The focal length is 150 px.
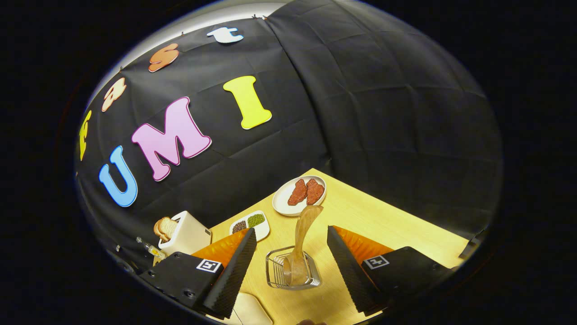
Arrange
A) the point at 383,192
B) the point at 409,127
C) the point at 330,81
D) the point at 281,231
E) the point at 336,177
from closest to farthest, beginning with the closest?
the point at 281,231
the point at 409,127
the point at 330,81
the point at 383,192
the point at 336,177

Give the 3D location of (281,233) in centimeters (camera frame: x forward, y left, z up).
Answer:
(37.3, 2.4, -22.0)

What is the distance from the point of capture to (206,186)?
58.1 centimetres

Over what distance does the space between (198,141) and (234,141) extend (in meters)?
0.172

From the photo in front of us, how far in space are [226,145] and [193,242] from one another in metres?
0.477

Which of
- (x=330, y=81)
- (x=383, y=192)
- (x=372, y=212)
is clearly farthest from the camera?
(x=383, y=192)

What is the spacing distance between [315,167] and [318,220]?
0.521 m

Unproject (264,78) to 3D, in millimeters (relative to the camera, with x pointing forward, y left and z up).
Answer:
(634, 132, 526)

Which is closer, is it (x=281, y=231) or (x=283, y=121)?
(x=281, y=231)

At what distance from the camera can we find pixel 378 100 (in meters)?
0.519

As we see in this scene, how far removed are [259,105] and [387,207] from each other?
69.8 centimetres

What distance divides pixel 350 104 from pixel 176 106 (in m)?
0.852

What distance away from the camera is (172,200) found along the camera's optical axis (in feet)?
1.642

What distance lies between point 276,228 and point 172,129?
625 millimetres

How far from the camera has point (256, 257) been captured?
1.036ft

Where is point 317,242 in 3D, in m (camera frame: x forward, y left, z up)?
(0.296, -0.066, -0.206)

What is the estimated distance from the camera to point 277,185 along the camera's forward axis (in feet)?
2.459

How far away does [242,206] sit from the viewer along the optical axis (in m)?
0.675

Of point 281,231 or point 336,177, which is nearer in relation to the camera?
point 281,231

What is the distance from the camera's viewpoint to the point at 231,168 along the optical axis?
2.055 ft

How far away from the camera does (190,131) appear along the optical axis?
51.2 cm

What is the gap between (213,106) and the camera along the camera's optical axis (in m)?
0.545

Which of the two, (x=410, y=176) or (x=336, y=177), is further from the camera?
(x=336, y=177)
